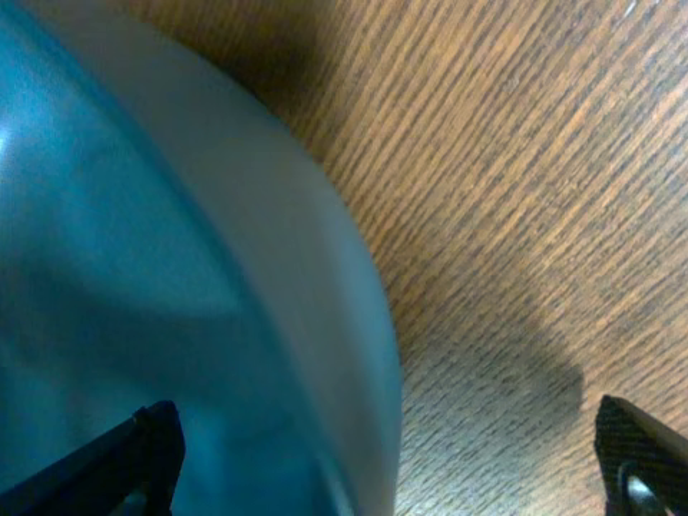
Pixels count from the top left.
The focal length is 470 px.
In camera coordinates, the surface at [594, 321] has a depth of 3.8 inches.
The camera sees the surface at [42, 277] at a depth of 5.7 inches.
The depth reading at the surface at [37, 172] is 5.2 inches.
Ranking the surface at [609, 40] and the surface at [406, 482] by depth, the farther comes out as the surface at [406, 482].
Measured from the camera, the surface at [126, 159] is 4.7 inches away.
